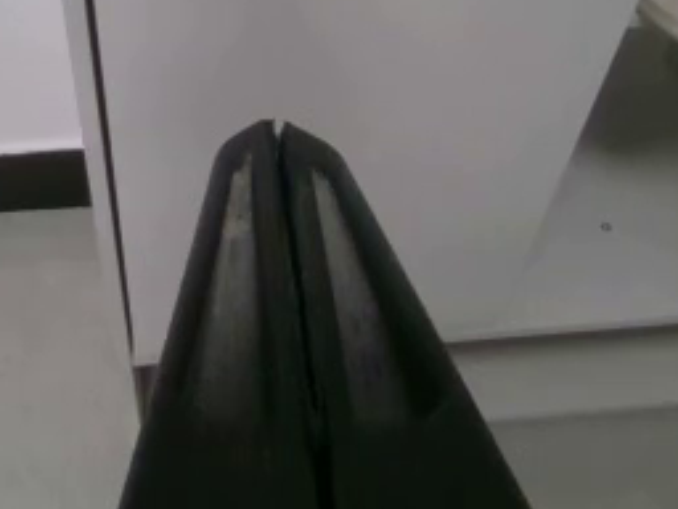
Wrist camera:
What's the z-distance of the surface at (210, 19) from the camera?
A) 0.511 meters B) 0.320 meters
B)

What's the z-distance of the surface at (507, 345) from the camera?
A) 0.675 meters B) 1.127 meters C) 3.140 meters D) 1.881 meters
A)

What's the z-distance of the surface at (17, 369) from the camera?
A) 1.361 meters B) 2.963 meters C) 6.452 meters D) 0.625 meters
D)

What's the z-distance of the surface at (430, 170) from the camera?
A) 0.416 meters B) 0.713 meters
A)

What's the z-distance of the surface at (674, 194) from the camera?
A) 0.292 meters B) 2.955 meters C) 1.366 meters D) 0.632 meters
D)

